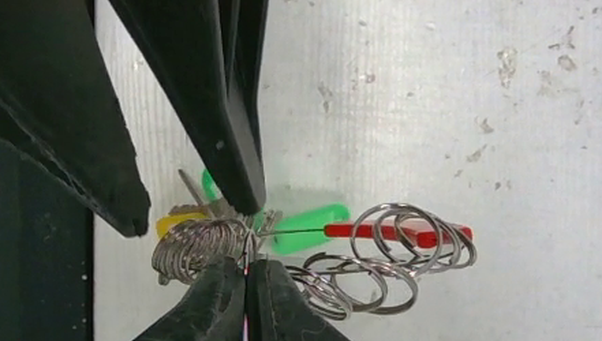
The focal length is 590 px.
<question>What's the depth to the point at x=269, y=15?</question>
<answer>roughly 12.9 in</answer>
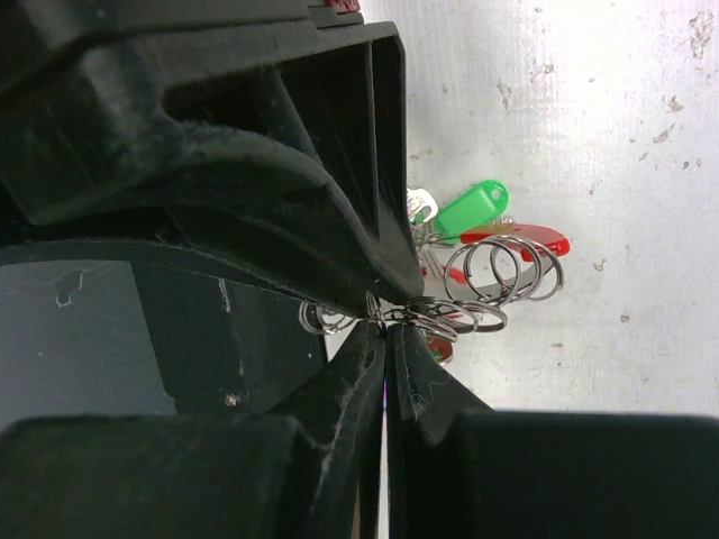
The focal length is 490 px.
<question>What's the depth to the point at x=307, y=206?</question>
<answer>roughly 3.5 in</answer>
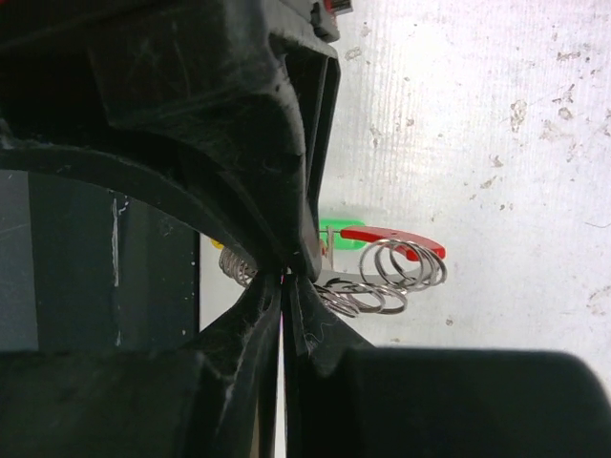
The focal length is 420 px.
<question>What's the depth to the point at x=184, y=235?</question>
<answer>roughly 12.5 in</answer>
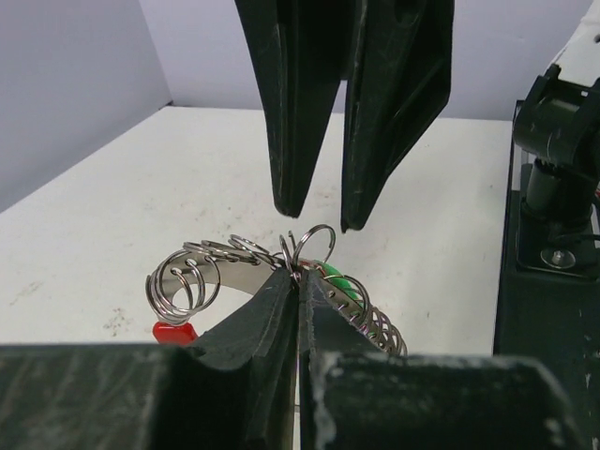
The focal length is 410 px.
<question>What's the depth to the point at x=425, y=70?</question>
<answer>roughly 6.2 in</answer>
